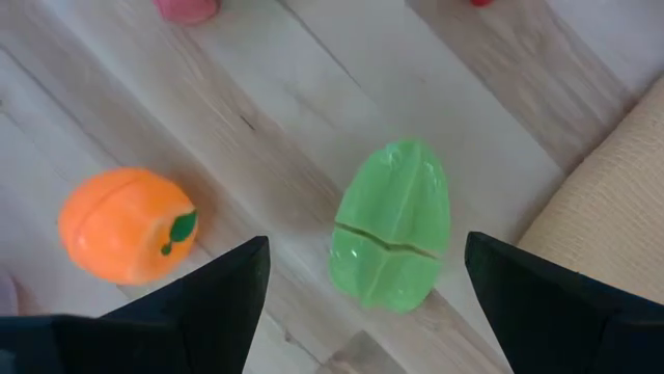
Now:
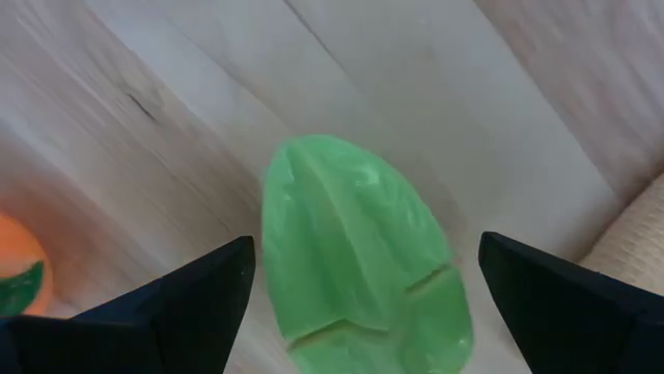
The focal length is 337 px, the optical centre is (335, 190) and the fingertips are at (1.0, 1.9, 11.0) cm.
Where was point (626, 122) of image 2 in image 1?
[561, 116]
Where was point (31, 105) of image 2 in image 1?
[186, 123]
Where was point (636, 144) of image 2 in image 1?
[571, 133]
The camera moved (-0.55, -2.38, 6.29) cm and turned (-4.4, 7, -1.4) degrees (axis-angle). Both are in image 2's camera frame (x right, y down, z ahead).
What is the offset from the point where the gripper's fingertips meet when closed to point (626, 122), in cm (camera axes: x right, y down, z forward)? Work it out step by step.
Match in image 1: (561, 116)
Lens distortion: small
With the camera's turn undone = (561, 116) rotated by (4.4, -7, 1.4) degrees = (511, 99)
Parallax in x = 511 - 626 = -115 px
Pixels from centre = 511 - 335 = 176 px
Depth = (focal length * move right - pixels from centre * move ahead) / parallax = (337 * (-0.55) - 176 * 6.29) / (-115) = (-185.35 - 1107.04) / (-115) = -1292.39 / (-115) = 11.2 cm
Right of the camera = (x - centre x) * depth / focal length = (626 - 335) * 11.2 / 337 = 9.7 cm
Down from the camera = (y - centre y) * depth / focal length = (122 - 190) * 11.2 / 337 = -2.3 cm
From the fingertips = (right, down, depth) - fingertips = (9.7, -2.3, 11.2) - (1.0, 1.9, 11.0) = (8.7, -4.2, 0.2) cm
Is that point where the fingertips would close? no
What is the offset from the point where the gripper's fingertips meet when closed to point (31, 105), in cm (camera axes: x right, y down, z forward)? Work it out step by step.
Match in image 1: (186, 123)
Lens distortion: small
With the camera's turn undone = (186, 123) rotated by (4.4, -7, 1.4) degrees = (132, 86)
Parallax in x = 132 - 31 = 101 px
Pixels from centre = 132 - 335 = -203 px
Depth = (focal length * move right - pixels from centre * move ahead) / parallax = (337 * (-0.55) - (-203) * 6.29) / 101 = (-185.35 - (-1276.87)) / 101 = 1091.52 / 101 = 10.8 cm
Right of the camera = (x - centre x) * depth / focal length = (31 - 335) * 10.8 / 337 = -9.7 cm
Down from the camera = (y - centre y) * depth / focal length = (105 - 190) * 10.8 / 337 = -2.7 cm
From the fingertips = (right, down, depth) - fingertips = (-9.7, -2.7, 10.8) - (1.0, 1.9, 11.0) = (-10.7, -4.6, -0.2) cm
Is that point where the fingertips would close? no
